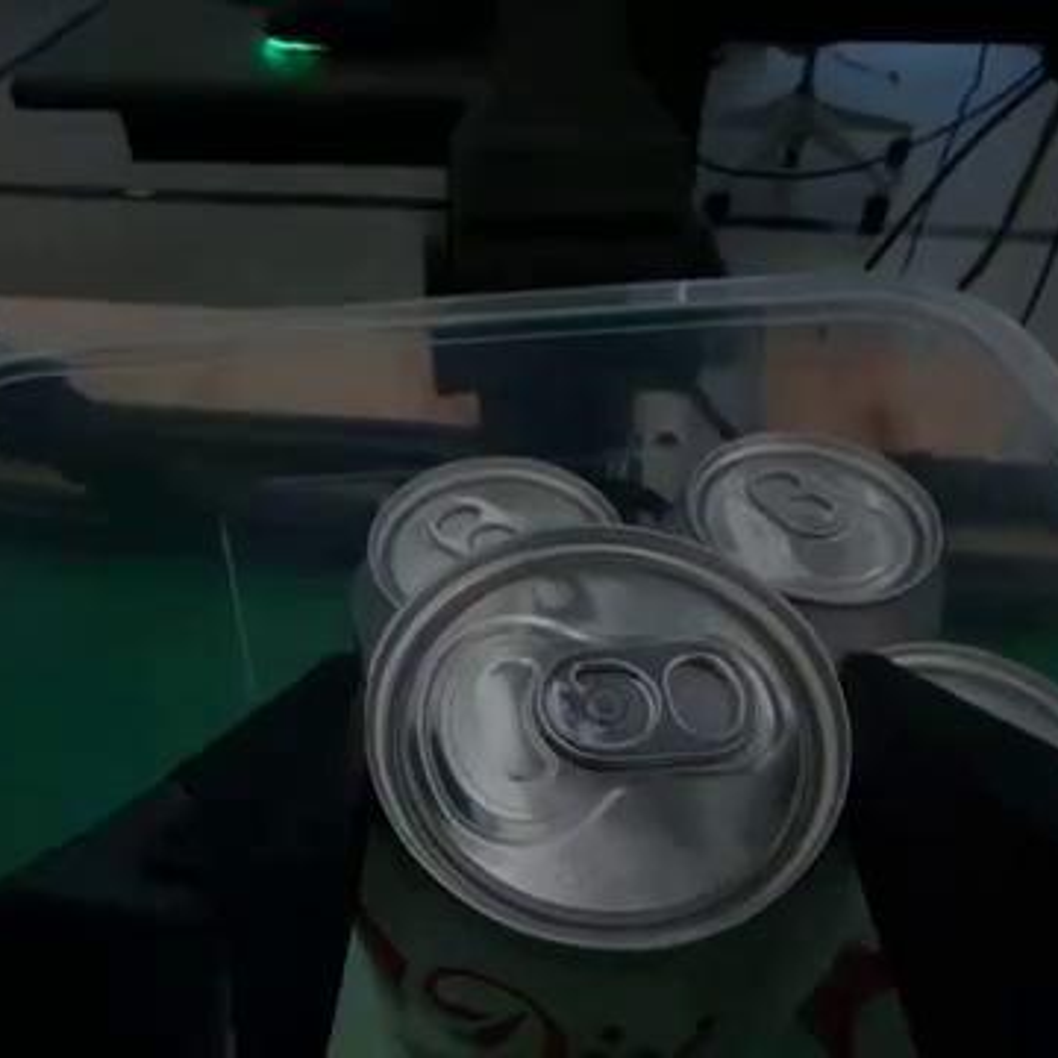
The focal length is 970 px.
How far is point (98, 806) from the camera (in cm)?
30.8
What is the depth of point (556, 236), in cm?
27.6
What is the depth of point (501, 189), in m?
0.271
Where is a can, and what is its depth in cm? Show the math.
Location: (612, 724)
Endpoints: (377, 790), (844, 790)
Apparent size = 844 - 377 = 467 px
Physical size ≈ 4.5 cm
Depth = focal length × physical size / apparent size = 970 × 4.5 / 467 = 9.3 cm
